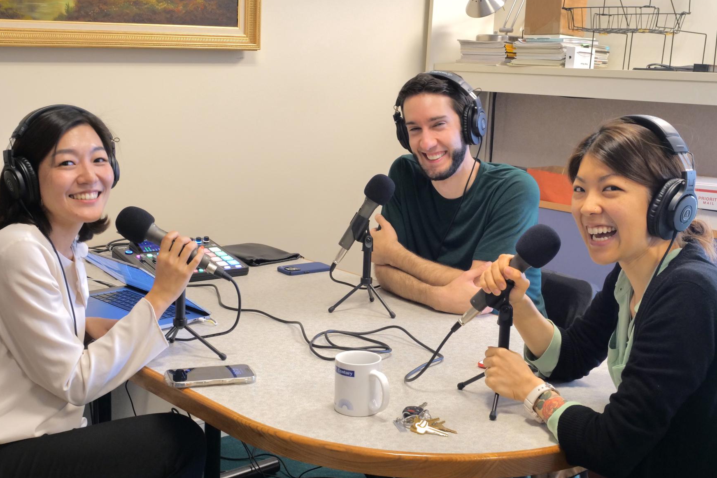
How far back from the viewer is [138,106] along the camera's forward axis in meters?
2.52

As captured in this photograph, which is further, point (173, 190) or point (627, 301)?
point (173, 190)

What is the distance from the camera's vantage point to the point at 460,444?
3.62ft

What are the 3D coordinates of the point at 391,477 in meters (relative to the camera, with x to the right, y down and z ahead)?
(0.06, 0.43, 1.28)

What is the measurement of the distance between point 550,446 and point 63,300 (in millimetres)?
942

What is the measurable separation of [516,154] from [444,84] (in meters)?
1.54

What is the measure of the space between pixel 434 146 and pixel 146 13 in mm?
1177

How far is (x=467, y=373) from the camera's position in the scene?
1.40 metres

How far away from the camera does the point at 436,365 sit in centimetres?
143

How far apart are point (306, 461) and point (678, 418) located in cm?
61

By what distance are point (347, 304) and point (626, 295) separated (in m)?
0.74

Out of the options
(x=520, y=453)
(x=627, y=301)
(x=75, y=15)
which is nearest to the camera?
(x=520, y=453)

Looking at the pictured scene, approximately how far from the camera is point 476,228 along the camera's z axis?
198 cm

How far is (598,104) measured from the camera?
3103mm

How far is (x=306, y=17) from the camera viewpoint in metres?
2.88

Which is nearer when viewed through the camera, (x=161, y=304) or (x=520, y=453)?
(x=520, y=453)

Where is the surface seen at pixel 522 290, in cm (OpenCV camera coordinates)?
(30, 10, 130)

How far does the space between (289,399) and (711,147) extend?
2257 millimetres

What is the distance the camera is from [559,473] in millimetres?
1336

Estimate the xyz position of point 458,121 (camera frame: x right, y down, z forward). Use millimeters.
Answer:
(291, -344, 2043)

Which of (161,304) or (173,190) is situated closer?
(161,304)

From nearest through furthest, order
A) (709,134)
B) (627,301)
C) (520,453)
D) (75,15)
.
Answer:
(520,453), (627,301), (75,15), (709,134)

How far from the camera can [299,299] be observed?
1.86m
